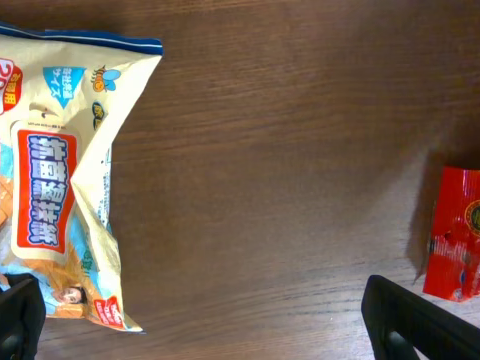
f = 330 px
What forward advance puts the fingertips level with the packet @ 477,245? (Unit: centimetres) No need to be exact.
14 cm
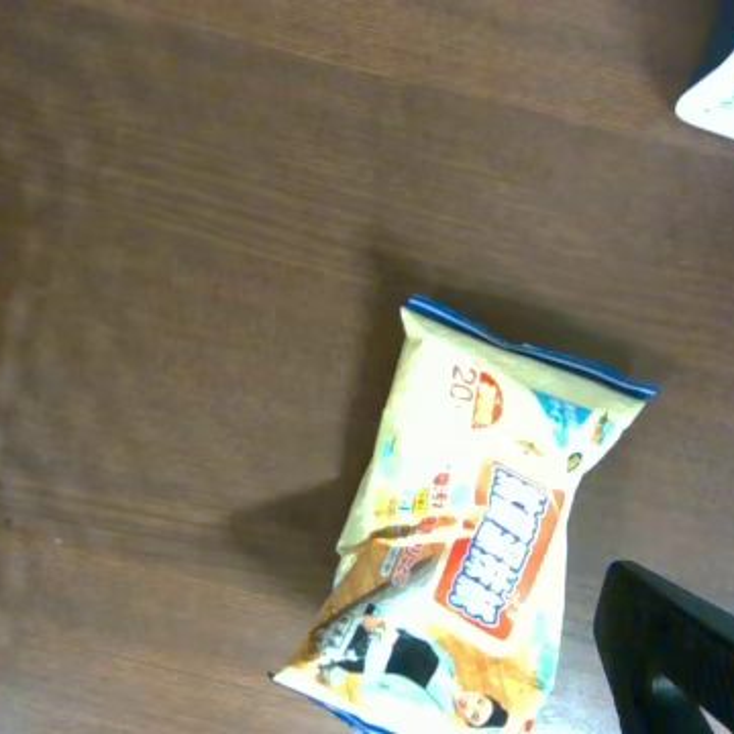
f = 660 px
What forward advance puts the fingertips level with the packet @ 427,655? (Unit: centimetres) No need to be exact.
15 cm
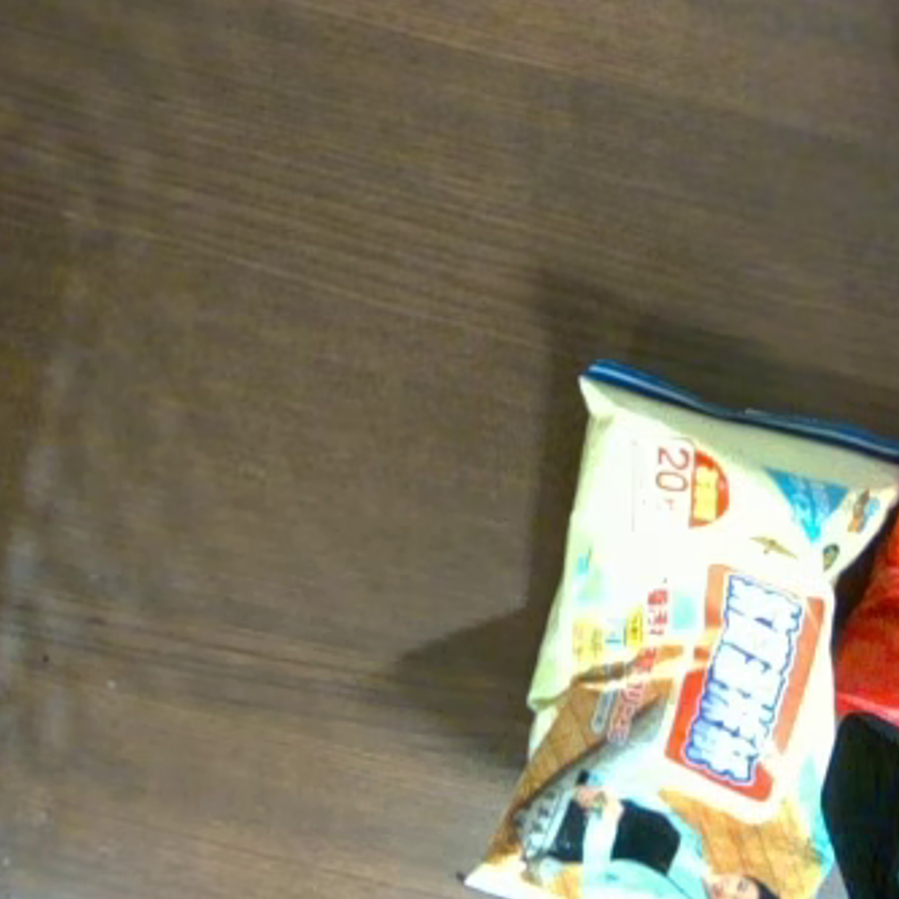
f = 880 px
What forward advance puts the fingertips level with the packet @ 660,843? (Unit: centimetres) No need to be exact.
15 cm
